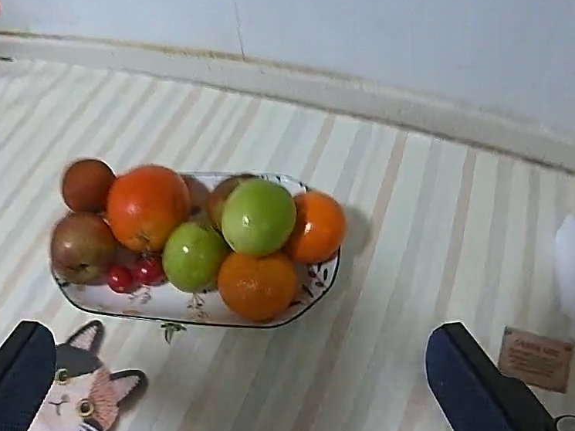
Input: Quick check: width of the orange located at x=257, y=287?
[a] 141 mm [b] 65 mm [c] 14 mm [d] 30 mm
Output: [b] 65 mm
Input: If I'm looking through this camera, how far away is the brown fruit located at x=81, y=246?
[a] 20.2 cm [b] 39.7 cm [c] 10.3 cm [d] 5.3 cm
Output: [b] 39.7 cm
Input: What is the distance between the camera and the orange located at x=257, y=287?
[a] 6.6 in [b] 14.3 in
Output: [b] 14.3 in
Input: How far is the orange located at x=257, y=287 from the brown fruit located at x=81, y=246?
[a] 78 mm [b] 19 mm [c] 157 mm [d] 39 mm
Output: [c] 157 mm
